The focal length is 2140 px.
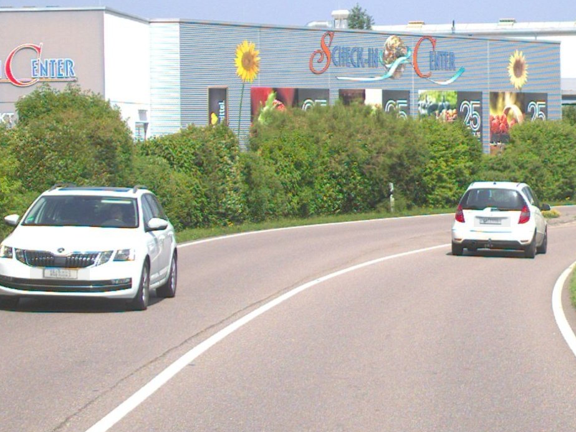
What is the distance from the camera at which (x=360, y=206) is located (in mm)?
65952

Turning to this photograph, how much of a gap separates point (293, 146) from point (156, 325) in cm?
3929

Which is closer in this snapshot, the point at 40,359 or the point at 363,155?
the point at 40,359

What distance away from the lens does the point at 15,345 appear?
2007cm

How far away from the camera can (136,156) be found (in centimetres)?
4464

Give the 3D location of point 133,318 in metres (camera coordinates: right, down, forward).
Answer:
(-1.74, 1.15, 24.19)

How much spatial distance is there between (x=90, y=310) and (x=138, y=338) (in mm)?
3932

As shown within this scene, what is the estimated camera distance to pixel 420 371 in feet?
58.9

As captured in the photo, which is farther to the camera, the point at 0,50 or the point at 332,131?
the point at 0,50

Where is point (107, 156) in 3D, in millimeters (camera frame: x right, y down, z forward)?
(-3560, -1174, 42440)

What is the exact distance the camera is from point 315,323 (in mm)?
23688

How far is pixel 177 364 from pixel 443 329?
17.9 ft

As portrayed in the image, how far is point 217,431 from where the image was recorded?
1362 cm

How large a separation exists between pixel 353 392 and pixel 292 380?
105 centimetres

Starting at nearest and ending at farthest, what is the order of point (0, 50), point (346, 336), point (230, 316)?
point (346, 336)
point (230, 316)
point (0, 50)

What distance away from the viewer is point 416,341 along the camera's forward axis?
68.9 feet

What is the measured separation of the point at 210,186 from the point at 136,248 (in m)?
27.4

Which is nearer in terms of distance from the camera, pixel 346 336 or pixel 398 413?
pixel 398 413

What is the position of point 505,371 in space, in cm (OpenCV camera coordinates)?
(184, 130, 1802)

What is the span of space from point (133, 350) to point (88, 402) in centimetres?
432

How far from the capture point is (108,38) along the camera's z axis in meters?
72.8

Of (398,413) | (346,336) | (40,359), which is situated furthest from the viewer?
(346,336)

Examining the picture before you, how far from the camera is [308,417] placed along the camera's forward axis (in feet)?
47.6
